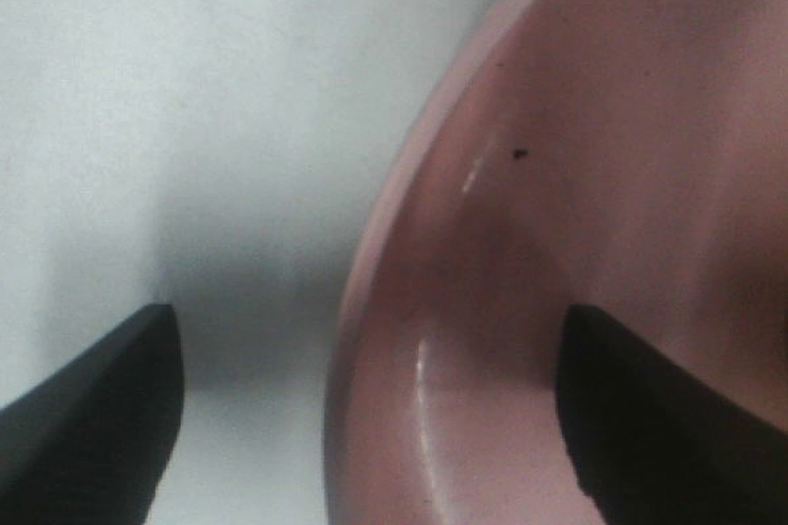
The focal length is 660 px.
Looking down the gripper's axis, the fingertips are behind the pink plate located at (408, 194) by 0.2 in.
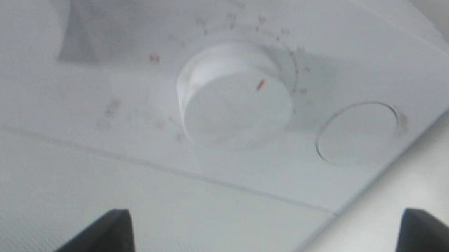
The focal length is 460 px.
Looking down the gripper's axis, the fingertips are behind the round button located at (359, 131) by 2.9 in.
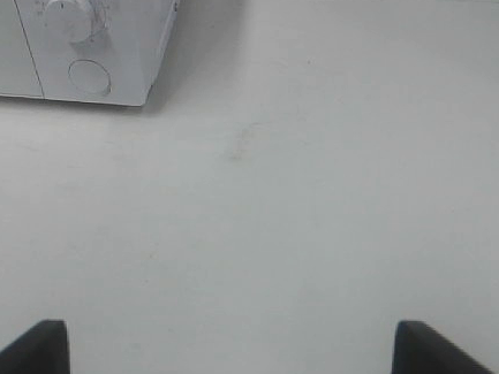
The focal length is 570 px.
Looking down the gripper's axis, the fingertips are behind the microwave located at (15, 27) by 15.6 in.
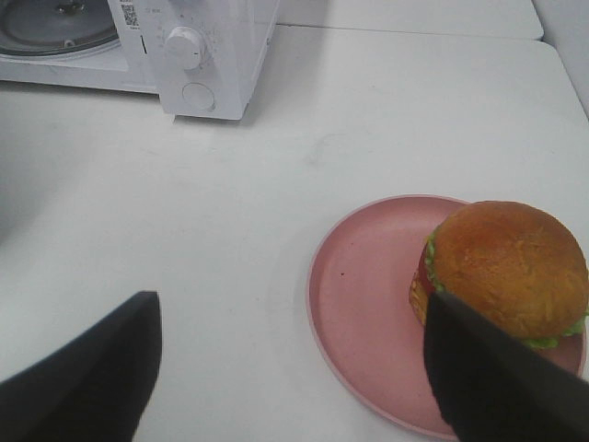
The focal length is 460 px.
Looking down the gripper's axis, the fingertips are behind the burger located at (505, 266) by 6.0 in.
